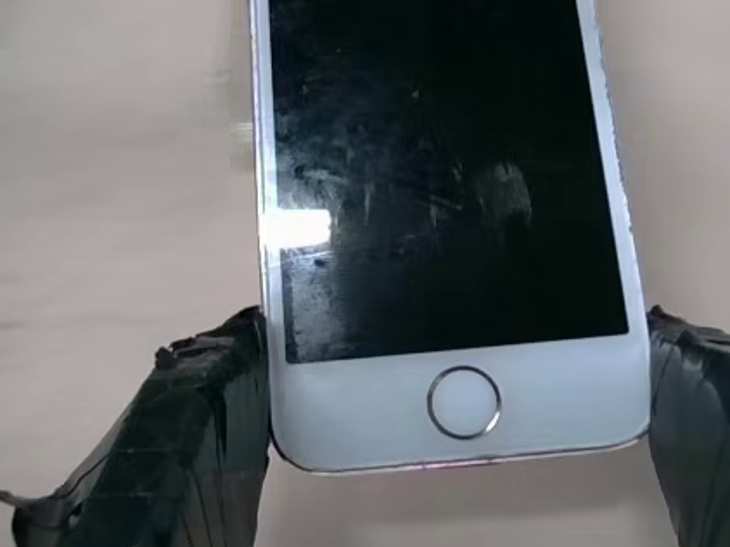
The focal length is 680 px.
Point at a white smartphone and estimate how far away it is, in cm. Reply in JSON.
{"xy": [455, 312], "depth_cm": 9.7}
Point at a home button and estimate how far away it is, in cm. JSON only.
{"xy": [462, 395], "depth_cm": 9.5}
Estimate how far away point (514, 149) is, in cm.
10.2
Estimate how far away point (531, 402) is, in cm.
9.4
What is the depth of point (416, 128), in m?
0.103
